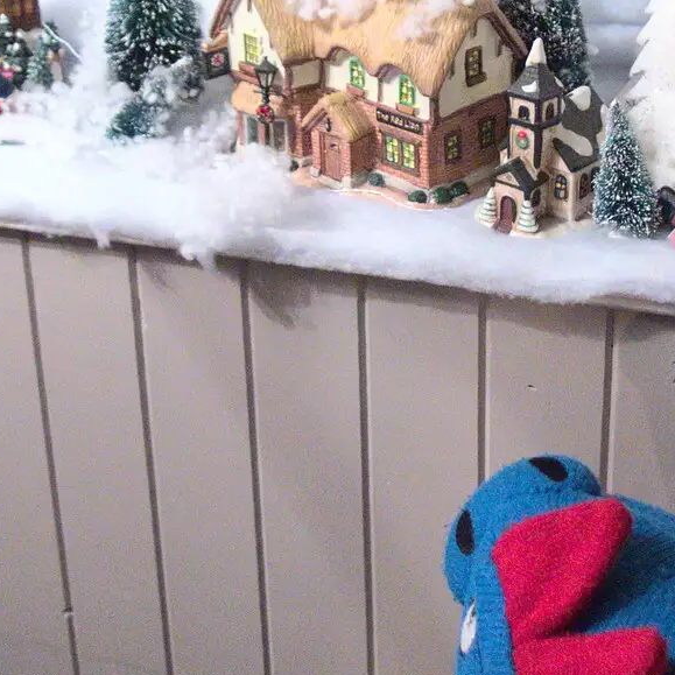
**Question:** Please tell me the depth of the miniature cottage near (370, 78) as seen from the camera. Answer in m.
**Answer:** 1.34

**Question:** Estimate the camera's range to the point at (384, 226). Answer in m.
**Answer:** 1.31

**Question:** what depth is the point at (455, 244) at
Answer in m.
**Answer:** 1.29

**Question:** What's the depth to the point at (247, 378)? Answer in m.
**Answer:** 1.41

